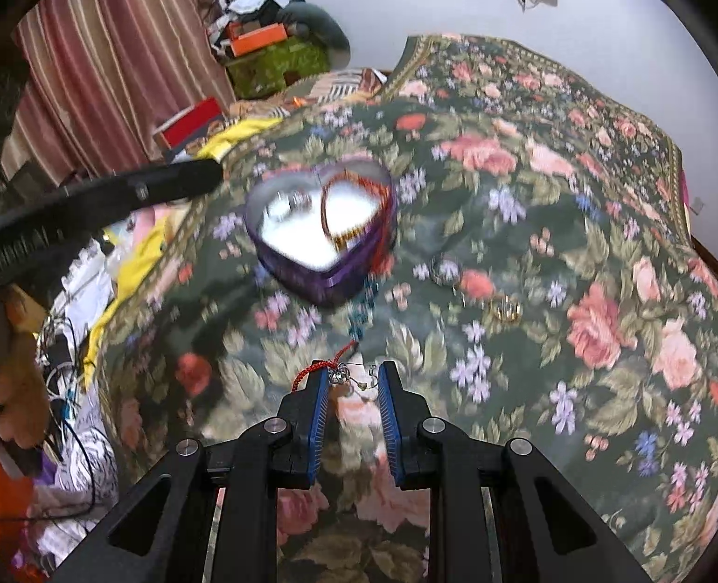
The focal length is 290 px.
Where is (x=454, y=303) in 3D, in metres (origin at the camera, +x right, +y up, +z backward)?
(0.056, -0.007, -0.161)

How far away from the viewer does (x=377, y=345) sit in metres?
0.151

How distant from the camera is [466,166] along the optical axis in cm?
18.9

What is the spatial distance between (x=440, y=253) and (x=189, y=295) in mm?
173

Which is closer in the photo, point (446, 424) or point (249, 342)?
point (446, 424)

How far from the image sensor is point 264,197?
19.0 cm

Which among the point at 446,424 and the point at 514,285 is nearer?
the point at 446,424

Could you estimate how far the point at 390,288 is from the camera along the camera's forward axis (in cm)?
16.9

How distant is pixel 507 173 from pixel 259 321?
201 mm

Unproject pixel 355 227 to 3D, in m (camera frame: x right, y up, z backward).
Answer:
(-0.002, 0.034, -0.152)

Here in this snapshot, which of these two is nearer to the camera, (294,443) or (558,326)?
(294,443)

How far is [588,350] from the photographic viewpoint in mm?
133

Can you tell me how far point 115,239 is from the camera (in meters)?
0.602

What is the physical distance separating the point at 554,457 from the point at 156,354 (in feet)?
0.804

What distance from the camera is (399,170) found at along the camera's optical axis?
8.47 inches

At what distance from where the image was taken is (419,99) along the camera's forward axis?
41.9cm

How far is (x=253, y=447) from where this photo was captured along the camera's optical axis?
2.58 inches

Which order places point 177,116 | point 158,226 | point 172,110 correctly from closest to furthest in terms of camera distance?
1. point 158,226
2. point 177,116
3. point 172,110

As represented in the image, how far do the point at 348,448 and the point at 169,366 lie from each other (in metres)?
0.121

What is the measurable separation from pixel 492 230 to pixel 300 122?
244 mm

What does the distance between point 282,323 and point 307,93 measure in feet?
3.432

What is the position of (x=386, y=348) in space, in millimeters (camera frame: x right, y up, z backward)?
(15, -30, -150)

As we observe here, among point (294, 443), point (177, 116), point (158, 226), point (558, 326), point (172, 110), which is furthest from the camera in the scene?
point (172, 110)
